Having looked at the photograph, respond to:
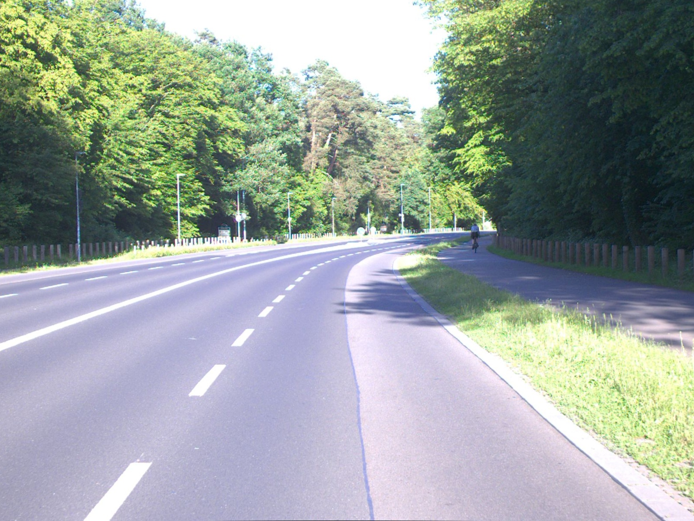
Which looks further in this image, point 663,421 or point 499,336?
point 499,336

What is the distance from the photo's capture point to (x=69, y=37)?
73543 millimetres

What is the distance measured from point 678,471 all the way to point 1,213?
2306 inches

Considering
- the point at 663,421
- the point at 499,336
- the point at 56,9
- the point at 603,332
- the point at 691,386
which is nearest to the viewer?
the point at 663,421

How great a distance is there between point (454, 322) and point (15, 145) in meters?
49.9

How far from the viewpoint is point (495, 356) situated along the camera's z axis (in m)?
17.4

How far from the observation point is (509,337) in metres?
19.8

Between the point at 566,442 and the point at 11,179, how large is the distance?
58483 millimetres

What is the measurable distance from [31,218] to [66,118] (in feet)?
17.1

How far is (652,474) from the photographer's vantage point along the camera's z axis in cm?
932

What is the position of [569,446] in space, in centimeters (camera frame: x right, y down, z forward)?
(156, 130, 1045)

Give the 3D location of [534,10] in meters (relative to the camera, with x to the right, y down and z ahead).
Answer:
(6.53, -8.65, 51.82)

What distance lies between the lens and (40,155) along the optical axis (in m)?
69.7

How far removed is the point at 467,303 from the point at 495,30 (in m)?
28.6

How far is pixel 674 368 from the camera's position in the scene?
12947mm

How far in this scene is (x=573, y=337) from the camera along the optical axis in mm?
18212

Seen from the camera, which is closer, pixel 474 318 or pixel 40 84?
pixel 474 318

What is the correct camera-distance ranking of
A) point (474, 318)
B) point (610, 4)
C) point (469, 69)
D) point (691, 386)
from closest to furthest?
point (691, 386) < point (474, 318) < point (610, 4) < point (469, 69)

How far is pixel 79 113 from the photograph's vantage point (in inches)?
2746

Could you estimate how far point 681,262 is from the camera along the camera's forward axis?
36.1 metres

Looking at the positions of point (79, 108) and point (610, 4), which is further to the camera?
point (79, 108)

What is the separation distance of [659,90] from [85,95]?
4299cm

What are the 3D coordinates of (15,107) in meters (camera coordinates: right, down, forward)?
(-15.53, -7.13, 69.56)
